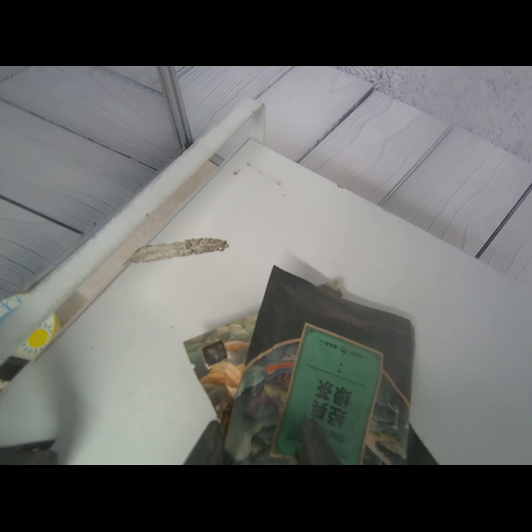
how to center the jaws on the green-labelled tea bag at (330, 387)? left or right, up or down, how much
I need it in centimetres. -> right: 2.5 cm and up: 1.4 cm
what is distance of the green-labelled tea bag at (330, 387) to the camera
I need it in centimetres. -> about 9.4 cm
